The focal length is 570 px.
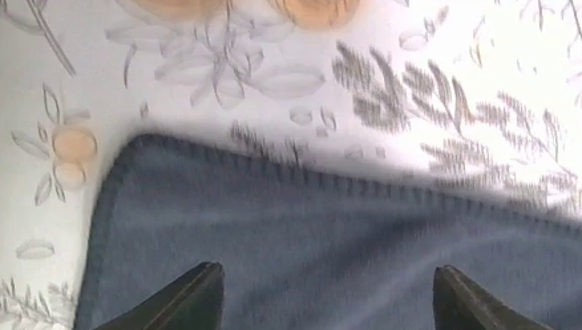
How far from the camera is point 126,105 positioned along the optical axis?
179mm

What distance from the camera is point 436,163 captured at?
192 mm

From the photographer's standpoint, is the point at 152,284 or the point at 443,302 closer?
the point at 443,302

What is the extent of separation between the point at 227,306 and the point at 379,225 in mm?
61

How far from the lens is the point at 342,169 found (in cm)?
19.0

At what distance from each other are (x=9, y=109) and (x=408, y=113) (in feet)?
0.40

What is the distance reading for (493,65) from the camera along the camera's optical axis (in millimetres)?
183

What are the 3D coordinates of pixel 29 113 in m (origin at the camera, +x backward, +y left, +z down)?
(-0.177, 0.077, -0.015)

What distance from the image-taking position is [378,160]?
19.0cm

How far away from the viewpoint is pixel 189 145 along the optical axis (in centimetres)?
18.4

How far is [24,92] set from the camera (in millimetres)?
175

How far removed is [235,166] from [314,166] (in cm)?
2.5

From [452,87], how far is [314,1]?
52mm

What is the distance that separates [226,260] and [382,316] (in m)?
0.06

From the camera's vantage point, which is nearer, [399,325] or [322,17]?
[322,17]

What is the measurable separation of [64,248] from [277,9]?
0.336 feet

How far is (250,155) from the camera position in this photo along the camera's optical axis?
18.6 centimetres

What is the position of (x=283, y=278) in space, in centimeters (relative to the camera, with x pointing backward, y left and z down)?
(-20.1, 0.2, 4.0)

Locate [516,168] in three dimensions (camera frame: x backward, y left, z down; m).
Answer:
(-0.195, -0.079, 0.001)

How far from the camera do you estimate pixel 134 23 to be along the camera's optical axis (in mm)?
172

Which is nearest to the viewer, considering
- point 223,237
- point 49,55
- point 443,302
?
point 443,302

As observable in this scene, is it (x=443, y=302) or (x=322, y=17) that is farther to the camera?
(x=322, y=17)

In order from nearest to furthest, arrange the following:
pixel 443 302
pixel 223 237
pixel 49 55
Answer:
pixel 443 302 < pixel 49 55 < pixel 223 237
